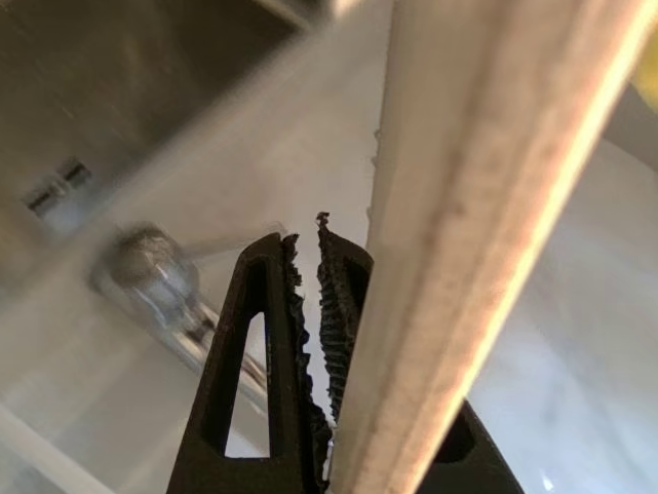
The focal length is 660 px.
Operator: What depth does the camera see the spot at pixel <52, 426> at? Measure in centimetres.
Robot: Around 45.3 cm.
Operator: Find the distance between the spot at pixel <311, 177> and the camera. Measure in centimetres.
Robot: I'd say 59.5 cm.
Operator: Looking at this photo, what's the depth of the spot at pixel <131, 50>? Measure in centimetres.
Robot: 50.9 cm, roughly.
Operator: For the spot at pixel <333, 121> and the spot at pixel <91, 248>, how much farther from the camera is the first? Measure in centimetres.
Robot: My estimate is 18.9 cm.
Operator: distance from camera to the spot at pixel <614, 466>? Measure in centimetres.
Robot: Roughly 52.0 cm from the viewpoint.
